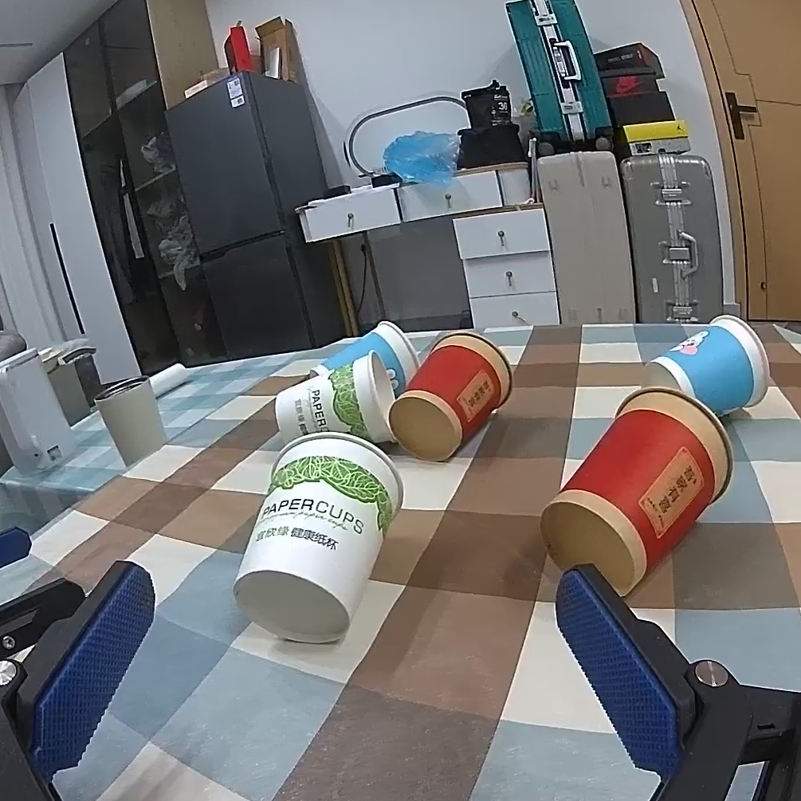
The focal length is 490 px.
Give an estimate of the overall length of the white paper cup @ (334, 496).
Approx. 105 mm.
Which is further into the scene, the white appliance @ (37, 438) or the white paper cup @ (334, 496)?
The white appliance.
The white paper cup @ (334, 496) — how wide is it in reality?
Approx. 57 mm.
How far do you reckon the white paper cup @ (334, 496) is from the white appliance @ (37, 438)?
Approx. 888 mm.
